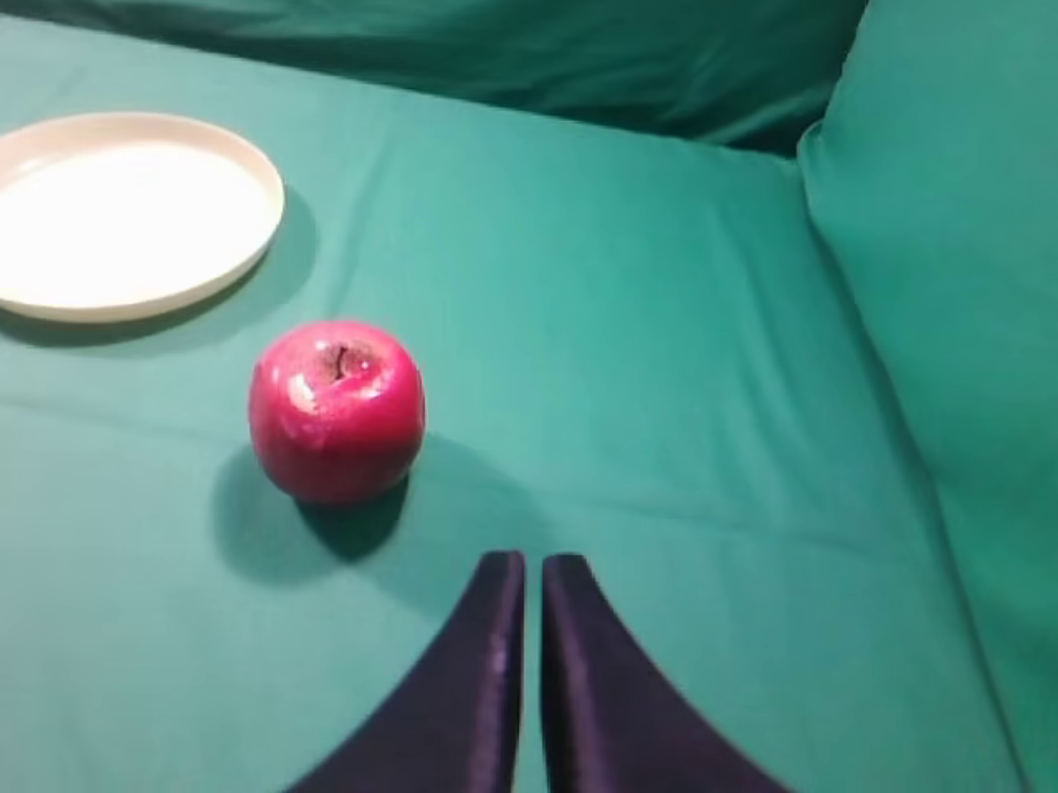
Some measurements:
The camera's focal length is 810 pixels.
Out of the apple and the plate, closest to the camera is the apple.
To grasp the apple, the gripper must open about 0.07 meters.
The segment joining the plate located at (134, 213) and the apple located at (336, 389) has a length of 0.24 meters.
